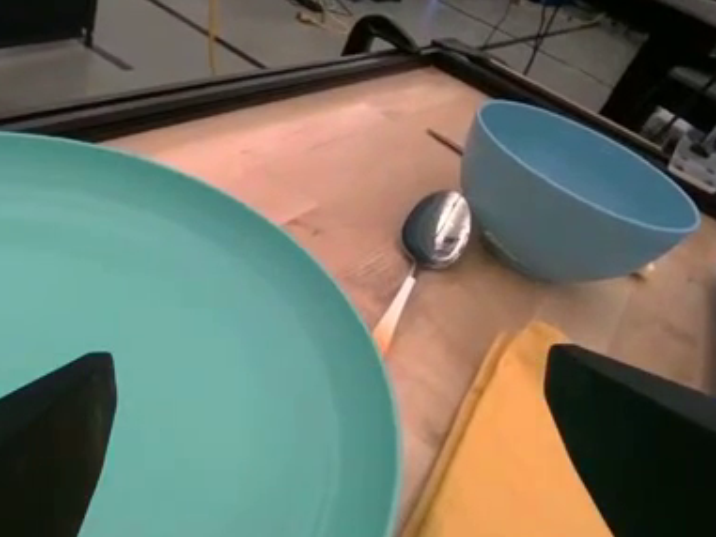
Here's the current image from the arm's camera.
Guess how far pixel (143, 183) is from the lens. Answer in inches. Leave out the unit.
11.3
Guess how far pixel (149, 310) is from the lens. Answer in inches. Leave out the unit.
10.3
Guess how far pixel (153, 94) is from the lens. Answer in inches. Leave out the unit.
15.9
Guess how far pixel (279, 55) is from the lens. Answer in inches. Leave out the unit.
129.7
Guess how far pixel (423, 402) is from the lens. Answer in inches. Leave out the unit.
11.6
